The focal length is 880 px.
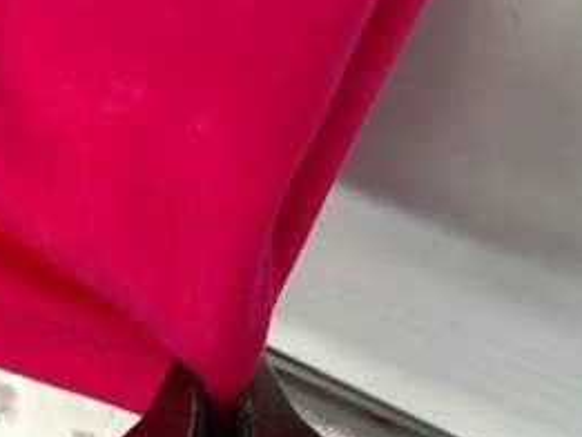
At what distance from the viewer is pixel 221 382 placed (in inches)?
5.03

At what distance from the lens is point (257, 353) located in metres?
0.131

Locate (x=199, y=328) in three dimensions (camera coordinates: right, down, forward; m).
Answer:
(-0.014, 0.016, 0.129)

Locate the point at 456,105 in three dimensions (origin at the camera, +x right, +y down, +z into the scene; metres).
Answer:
(0.038, -0.026, 0.206)

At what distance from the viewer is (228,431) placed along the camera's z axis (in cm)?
12.3

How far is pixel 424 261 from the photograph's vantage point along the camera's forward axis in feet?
0.723

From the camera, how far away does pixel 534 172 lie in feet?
0.666

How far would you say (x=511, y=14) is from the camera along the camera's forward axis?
0.643ft

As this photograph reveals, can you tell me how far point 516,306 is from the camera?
0.213 metres

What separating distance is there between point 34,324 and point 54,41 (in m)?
0.054

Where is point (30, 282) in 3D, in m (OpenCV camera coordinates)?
(-0.048, 0.012, 0.160)

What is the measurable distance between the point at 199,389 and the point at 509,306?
0.359 ft

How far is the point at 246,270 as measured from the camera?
134 millimetres

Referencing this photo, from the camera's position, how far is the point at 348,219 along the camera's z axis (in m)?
0.227

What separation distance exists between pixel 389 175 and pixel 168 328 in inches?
3.91
